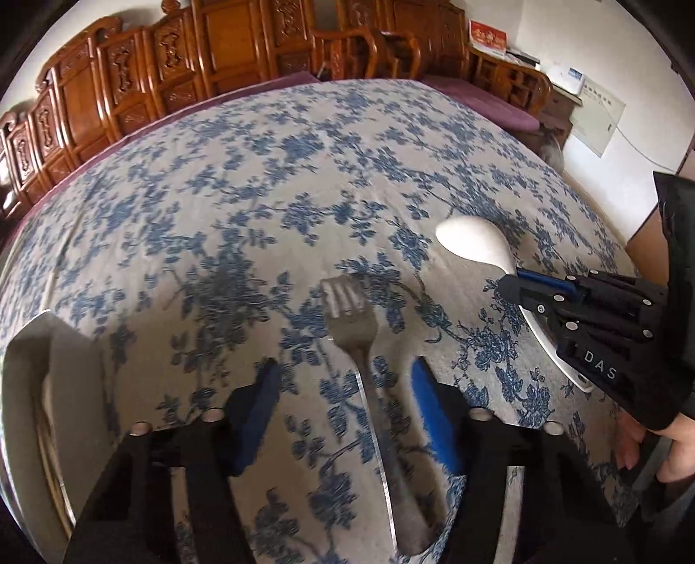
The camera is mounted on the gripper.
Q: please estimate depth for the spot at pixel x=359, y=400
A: 13.5 centimetres.
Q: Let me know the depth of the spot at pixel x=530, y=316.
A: 15.6 centimetres.
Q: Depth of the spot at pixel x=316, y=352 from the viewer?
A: 14.9 centimetres.
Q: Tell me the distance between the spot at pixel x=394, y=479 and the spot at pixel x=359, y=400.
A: 4.8 centimetres.
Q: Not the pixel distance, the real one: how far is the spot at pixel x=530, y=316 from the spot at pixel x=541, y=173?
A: 26.6 centimetres.
